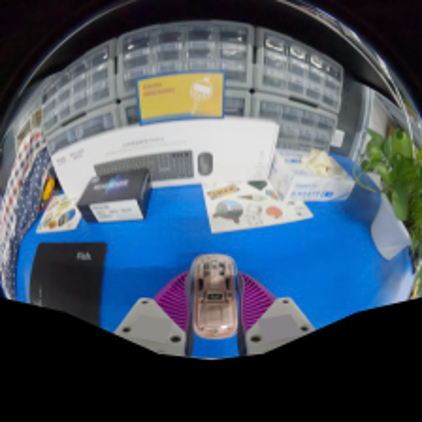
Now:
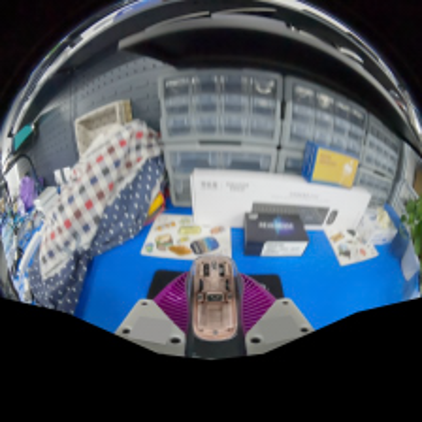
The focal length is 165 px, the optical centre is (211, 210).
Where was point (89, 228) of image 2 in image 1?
[13, 219]
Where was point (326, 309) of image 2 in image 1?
hidden
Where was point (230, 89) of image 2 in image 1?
[77, 72]
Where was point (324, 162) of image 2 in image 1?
[154, 93]
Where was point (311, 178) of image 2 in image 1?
[141, 118]
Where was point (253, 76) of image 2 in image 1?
[91, 53]
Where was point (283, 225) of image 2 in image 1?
[116, 183]
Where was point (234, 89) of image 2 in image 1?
[80, 71]
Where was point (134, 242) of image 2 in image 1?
[36, 223]
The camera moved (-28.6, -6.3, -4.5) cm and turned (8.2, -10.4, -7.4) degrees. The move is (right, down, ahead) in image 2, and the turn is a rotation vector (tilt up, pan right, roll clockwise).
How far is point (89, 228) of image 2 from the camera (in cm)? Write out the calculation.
Same point in image 1: (13, 219)
Lens distortion: too large to triangulate
Depth: about 30.8 cm
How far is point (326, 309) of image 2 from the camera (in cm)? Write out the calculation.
Same point in image 1: hidden, so can't triangulate
Depth: about 21.9 cm
